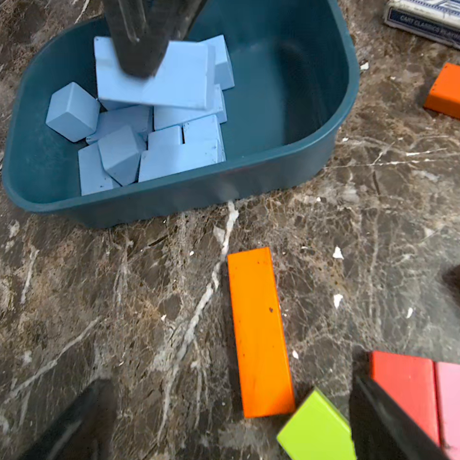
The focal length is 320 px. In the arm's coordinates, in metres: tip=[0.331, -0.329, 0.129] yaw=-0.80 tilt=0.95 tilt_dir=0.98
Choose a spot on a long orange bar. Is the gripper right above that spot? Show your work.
Long orange bar: pixel (260, 334)
Where the gripper would land: (274, 382)
Error right in the picture ≈ -0.007 m
Error up in the picture ≈ 0.024 m
Picture right, in the arm's axes = (cos(yaw), sin(yaw)) = (cos(-0.80), sin(-0.80)) = (0.697, -0.717)
Picture up, in the arm's axes = (-sin(yaw), cos(yaw)) = (0.717, 0.697)
Move = error right × picture right + error up × picture up = -0.007 × (0.697, -0.717) + 0.024 × (0.717, 0.697) = (0.012, 0.022) m
Target = tip + move = (0.331, -0.329) + (0.012, 0.022) = (0.343, -0.307) m
Distance to move = √(0.012² + 0.022²) = 0.025 m
Lined up (within 0.02 m)? 0.025 ≥ 0.02, so no
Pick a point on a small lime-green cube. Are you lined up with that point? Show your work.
Small lime-green cube: pixel (316, 443)
Where the gripper would land: (274, 382)
Error right in the picture ≈ 0.020 m
Error up in the picture ≈ -0.024 m
Picture right, in the arm's axes = (cos(yaw), sin(yaw)) = (cos(-0.80), sin(-0.80)) = (0.697, -0.717)
Picture up, in the arm's axes = (-sin(yaw), cos(yaw)) = (0.717, 0.697)
Move = error right × picture right + error up × picture up = 0.020 × (0.697, -0.717) + (-0.024) × (0.717, 0.697) = (-0.003, -0.031) m
Target = tip + move = (0.331, -0.329) + (-0.003, -0.031) = (0.328, -0.360) m
Distance to move = √((-0.003)² + (-0.031)²) = 0.031 m
Lined up (within 0.02 m)? 0.031 ≥ 0.02, so no
